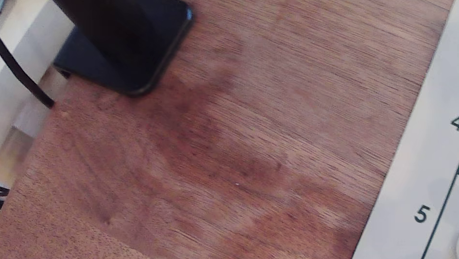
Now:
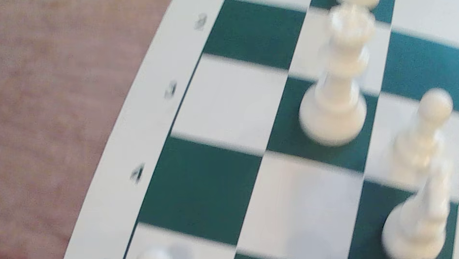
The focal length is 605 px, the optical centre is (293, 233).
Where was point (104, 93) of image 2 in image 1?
[421, 28]
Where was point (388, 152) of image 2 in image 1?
out of view
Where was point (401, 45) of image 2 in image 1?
out of view
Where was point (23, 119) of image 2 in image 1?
[328, 34]
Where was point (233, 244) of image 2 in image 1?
out of view
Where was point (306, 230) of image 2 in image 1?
out of view
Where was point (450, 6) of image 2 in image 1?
out of view
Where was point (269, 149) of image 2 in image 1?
out of view
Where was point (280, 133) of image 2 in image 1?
out of view
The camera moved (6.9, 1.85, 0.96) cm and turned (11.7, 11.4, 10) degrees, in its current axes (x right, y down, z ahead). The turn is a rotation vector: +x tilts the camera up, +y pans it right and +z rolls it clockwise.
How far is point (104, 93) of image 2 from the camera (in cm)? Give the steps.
Same point in image 1: (421, 28)
Lens distortion: too large to triangulate
Depth: about 22.3 cm
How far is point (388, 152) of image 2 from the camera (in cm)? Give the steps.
Same point in image 1: out of view, so can't triangulate
Depth: about 21.8 cm
